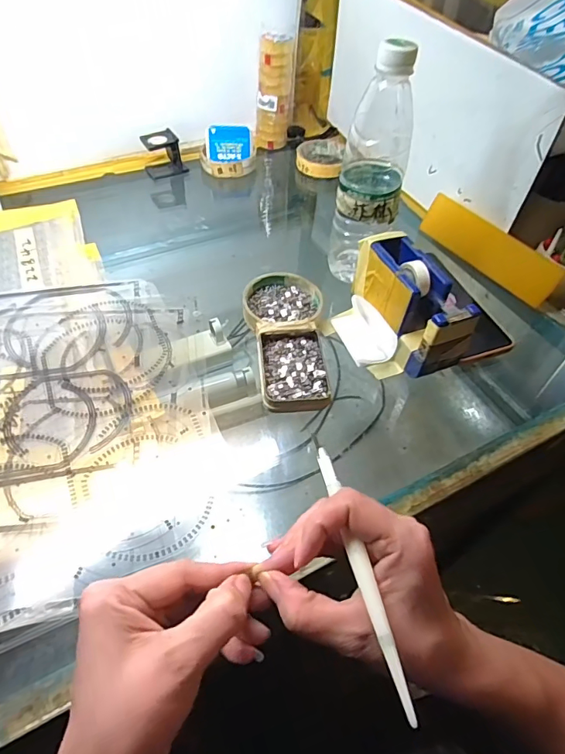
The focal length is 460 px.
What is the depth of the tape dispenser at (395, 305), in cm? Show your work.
Edge pixels: (358, 247), (464, 354)
Actual span parallel to the image plane ≈ 14.5 cm
Span in the image = √((464 − 358)² + (354 − 247)²) = 151 px
Depth = focal length × actual span ÷ span in the image = 460 × 14.5 ÷ 151 = 44.2 cm
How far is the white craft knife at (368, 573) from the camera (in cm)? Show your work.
Edge pixels: (320, 446), (415, 729)
Actual span parallel to the image plane ≈ 15.6 cm
Span in the image = √((415 − 320)² + (729 − 446)²) = 299 px
Depth = focal length × actual span ÷ span in the image = 460 × 15.6 ÷ 299 = 24.0 cm
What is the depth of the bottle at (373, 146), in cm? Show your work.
Edge pixels: (400, 38), (351, 283)
Actual span parallel to the image plane ≈ 25.1 cm
Span in the image = √((400 − 351)² + (283 − 38)²) = 250 px
Depth = focal length × actual span ÷ span in the image = 460 × 25.1 ÷ 250 = 46.2 cm
